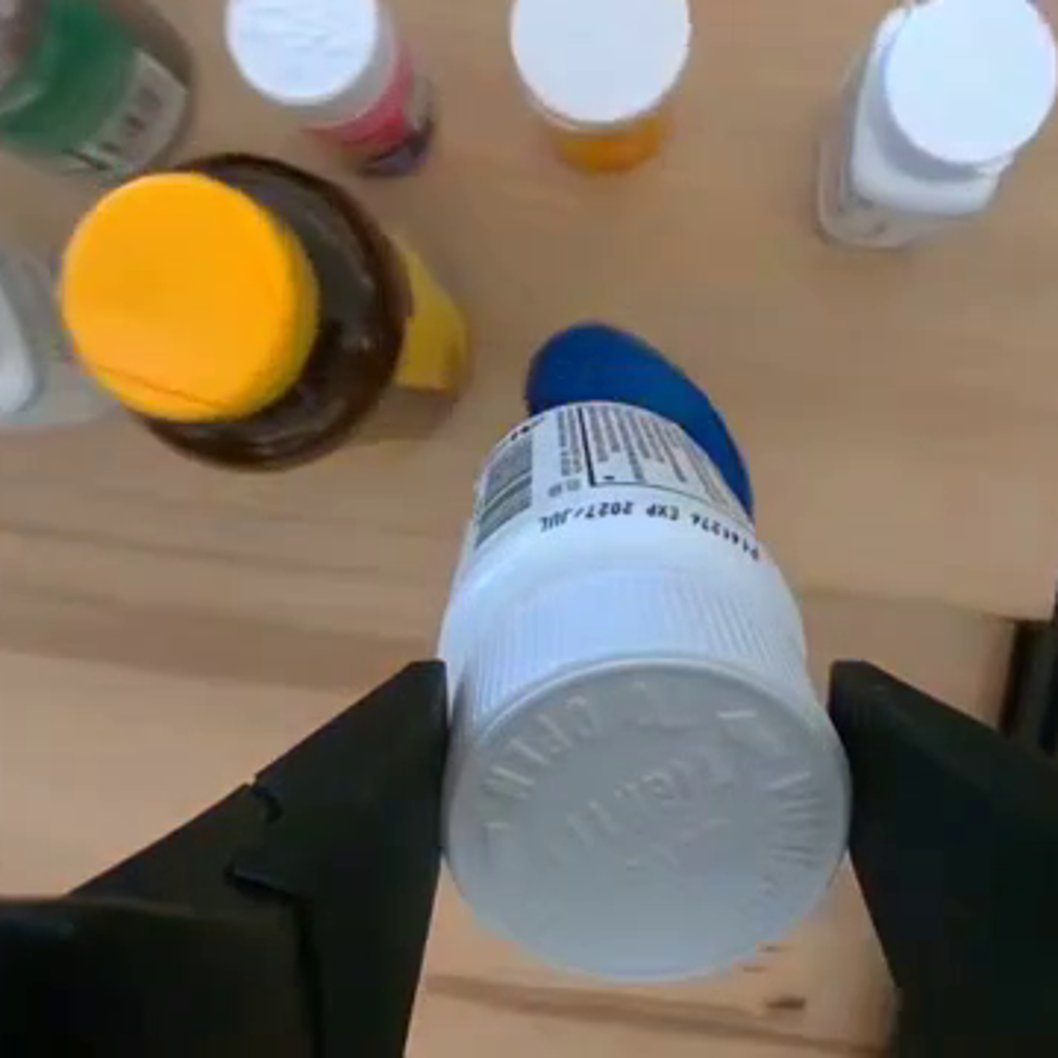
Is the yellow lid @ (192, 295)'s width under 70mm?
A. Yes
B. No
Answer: A
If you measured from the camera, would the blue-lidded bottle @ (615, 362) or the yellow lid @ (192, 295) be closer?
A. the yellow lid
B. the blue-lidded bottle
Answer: A
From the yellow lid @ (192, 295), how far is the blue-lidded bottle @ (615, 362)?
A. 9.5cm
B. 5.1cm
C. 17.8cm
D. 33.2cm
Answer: A
